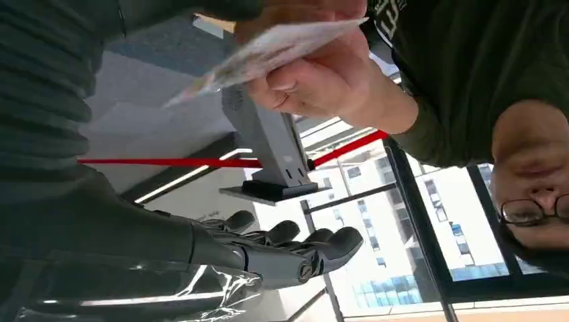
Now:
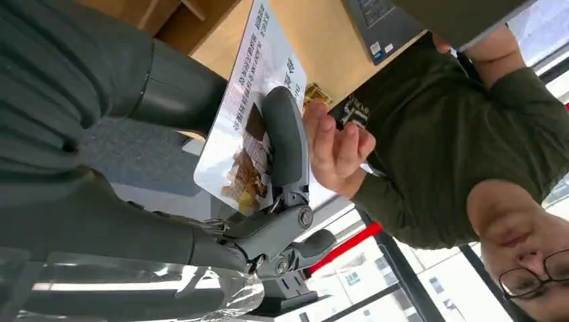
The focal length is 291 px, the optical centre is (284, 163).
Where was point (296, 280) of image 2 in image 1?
[300, 171]
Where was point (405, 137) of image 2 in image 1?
[443, 40]
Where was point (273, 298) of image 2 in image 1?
[275, 185]
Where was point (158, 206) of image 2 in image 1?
[170, 84]
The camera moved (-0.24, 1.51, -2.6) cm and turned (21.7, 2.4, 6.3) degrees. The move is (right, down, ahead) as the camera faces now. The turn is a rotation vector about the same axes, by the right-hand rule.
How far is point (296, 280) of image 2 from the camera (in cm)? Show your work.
Match in image 1: (300, 171)
Lens distortion: small
With the camera's turn undone = (300, 171) rotated by (-21.7, -2.4, -6.3) degrees = (296, 286)
Parallax in y = 286 - 280 = 6 px, too small to triangulate
Depth by eye: about 122.2 cm
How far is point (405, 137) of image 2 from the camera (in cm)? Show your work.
Match in image 1: (443, 40)
Lens distortion: small
With the camera's turn undone = (443, 40) rotated by (-21.7, -2.4, -6.3) degrees = (407, 144)
Parallax in y = 144 - 137 = 7 px, too small to triangulate
Depth by eye: about 74.4 cm
